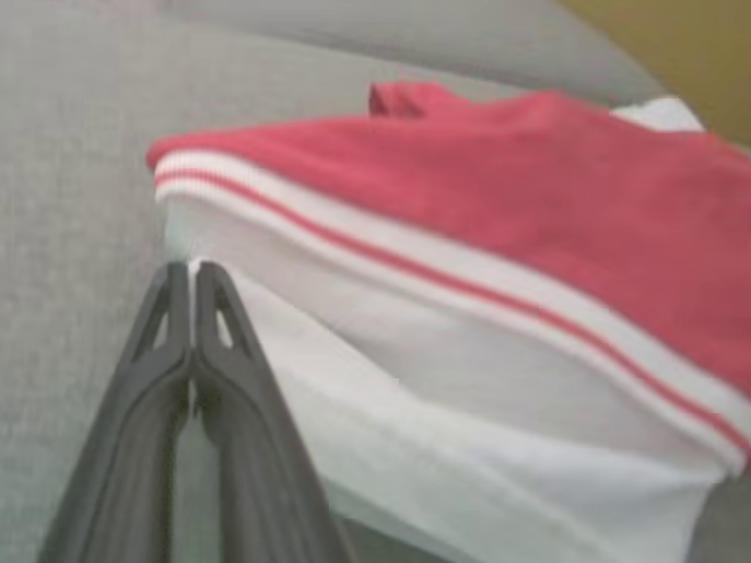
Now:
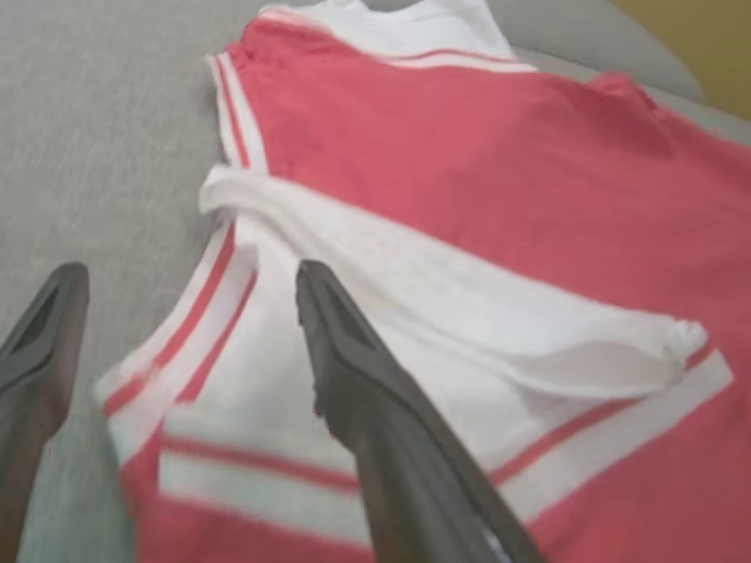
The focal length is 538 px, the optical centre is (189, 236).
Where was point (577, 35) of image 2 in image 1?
[549, 57]
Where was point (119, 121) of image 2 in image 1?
[53, 282]
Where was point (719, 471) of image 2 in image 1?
out of view
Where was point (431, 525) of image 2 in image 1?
on the gripper
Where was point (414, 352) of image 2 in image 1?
out of view
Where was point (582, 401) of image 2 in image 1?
out of view
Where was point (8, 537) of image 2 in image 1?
on the gripper
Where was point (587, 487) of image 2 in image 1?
out of view
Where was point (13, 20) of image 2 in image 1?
out of view
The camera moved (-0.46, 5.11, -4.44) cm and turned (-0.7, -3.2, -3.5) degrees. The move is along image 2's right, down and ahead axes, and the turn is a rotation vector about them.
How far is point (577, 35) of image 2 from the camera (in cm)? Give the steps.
In image 1: (549, 57)
Lens distortion: too large to triangulate
Depth ≈ 58.8 cm
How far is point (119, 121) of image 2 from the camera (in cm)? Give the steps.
In image 1: (53, 282)
Lens distortion: small
With the camera's turn undone = (53, 282) rotated by (0.7, 3.2, 3.5) degrees = (82, 267)
Parallax in y = 267 − 121 = 146 px
Pixels from centre = 267 − 236 = 31 px
Depth = (focal length × move down − pixels from centre × move ahead) ÷ parallax = (538 × 5.11 − 31 × (-4.44)) ÷ 146 = (2749.18 − (-137.64)) ÷ 146 = 2886.82 ÷ 146 = 19.8 cm
